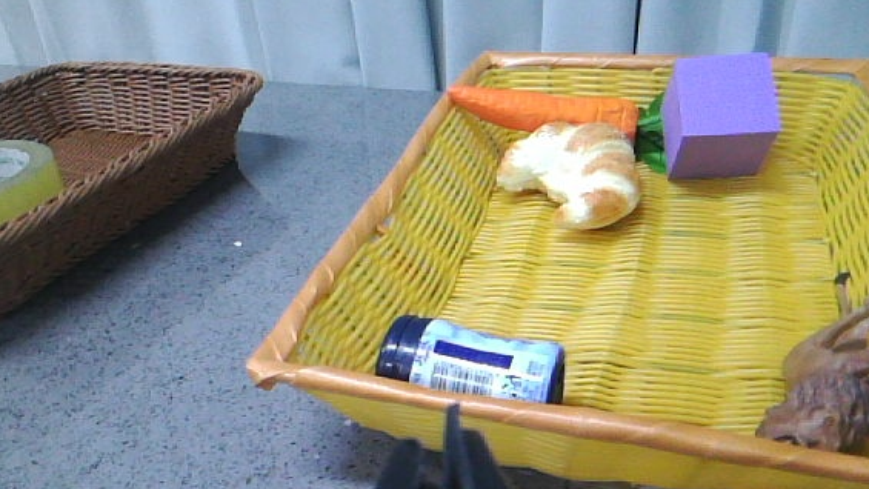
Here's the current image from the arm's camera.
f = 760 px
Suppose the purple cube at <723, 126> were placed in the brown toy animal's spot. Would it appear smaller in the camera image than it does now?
no
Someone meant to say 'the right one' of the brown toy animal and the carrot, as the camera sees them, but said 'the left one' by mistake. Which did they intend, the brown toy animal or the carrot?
the brown toy animal
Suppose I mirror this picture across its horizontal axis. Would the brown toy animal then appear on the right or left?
right
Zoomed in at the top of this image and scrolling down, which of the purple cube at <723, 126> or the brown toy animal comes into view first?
the purple cube
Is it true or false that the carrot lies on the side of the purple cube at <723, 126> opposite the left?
false
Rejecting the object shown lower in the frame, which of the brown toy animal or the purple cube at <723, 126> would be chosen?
the purple cube
